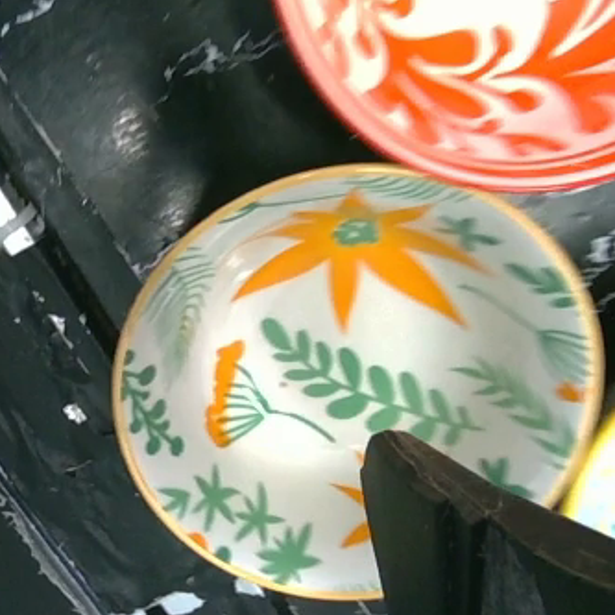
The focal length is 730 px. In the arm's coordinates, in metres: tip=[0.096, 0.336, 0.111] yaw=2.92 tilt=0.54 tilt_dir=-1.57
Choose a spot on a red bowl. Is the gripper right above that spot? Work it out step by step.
Red bowl: at (525, 50)
Going straight down, the gripper lands at: (213, 334)
Error right in the picture ≈ 0.078 m
Error up in the picture ≈ 0.079 m
Picture right, in the arm's axes = (cos(yaw), sin(yaw)) = (cos(2.92), sin(2.92)) = (-0.976, 0.220)
Picture up, in the arm's axes = (-sin(yaw), cos(yaw)) = (-0.220, -0.976)
Move = error right * picture right + error up * picture up = 0.078 * (-0.976, 0.220) + 0.079 * (-0.220, -0.976) = (-0.094, -0.060) m
New position = tip + move = (0.096, 0.336) + (-0.094, -0.060) = (0.002, 0.276) m
Length of the move = sqrt((-0.094)^2 + (-0.060)^2) = 0.112 m
Lined up (within 0.02 m)? 0.112 >= 0.02, so no
